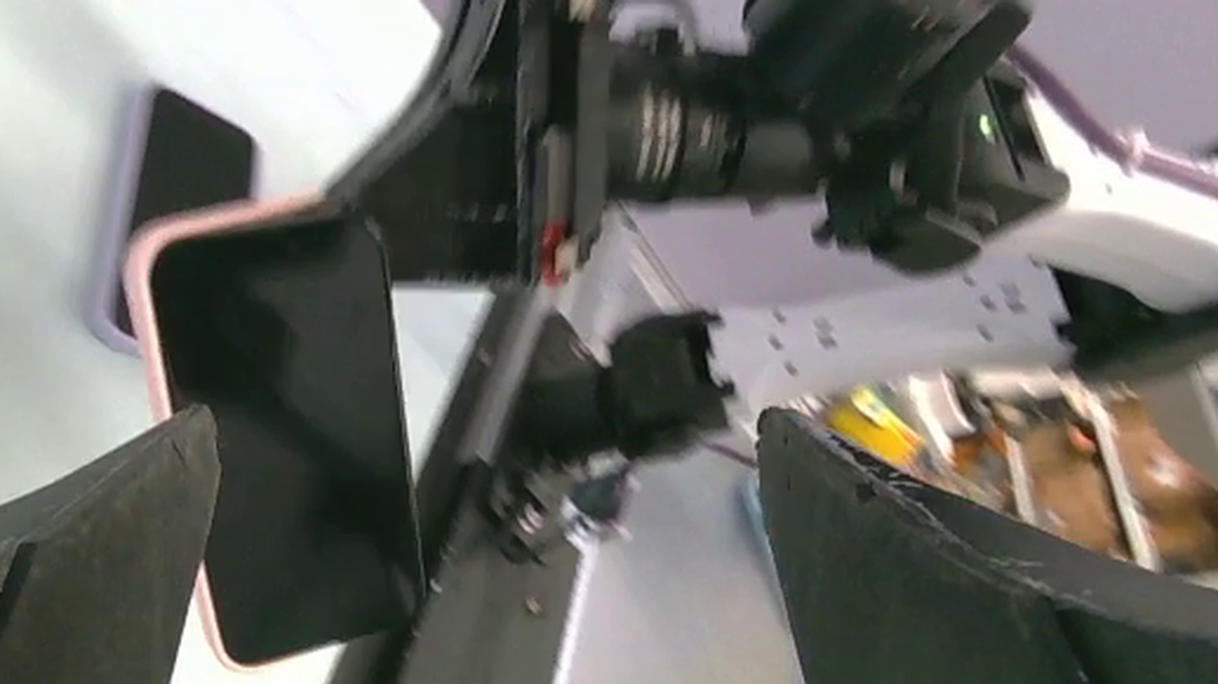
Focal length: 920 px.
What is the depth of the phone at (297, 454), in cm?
29.0
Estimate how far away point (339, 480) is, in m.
0.28
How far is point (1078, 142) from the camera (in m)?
0.37
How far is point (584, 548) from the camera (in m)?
0.66
